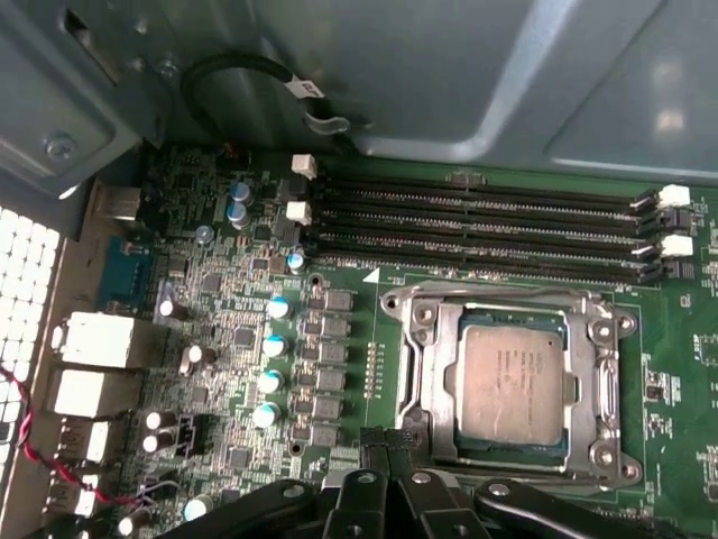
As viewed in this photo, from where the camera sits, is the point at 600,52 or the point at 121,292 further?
the point at 121,292

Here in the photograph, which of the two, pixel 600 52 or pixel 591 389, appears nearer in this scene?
pixel 600 52

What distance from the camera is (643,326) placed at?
0.583 ft

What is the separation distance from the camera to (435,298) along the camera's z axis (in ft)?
0.59

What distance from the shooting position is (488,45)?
13.2 centimetres

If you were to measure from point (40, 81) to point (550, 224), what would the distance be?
0.584 feet

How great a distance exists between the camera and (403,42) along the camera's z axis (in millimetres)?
133

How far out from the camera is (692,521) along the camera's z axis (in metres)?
0.16

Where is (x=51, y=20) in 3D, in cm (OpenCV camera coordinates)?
(-7.3, -6.0, 10.3)

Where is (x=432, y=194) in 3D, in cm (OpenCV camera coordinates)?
(3.1, -3.4, 18.9)

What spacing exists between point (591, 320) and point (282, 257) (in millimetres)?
127

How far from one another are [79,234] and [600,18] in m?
0.18

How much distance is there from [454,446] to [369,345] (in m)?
0.05

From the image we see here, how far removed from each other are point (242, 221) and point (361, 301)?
59 millimetres

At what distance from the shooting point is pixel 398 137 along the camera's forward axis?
0.615 ft

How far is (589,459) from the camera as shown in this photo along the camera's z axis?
0.16 meters

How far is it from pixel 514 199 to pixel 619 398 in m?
0.09

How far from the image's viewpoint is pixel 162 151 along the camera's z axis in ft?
0.65

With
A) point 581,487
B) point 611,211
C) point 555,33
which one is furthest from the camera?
point 611,211

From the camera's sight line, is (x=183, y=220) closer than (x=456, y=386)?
No

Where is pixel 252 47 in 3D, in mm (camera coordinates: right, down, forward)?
(-34, -72, 139)

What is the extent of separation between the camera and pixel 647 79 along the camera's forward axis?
0.435 feet

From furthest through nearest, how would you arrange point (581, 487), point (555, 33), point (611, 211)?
point (611, 211), point (581, 487), point (555, 33)
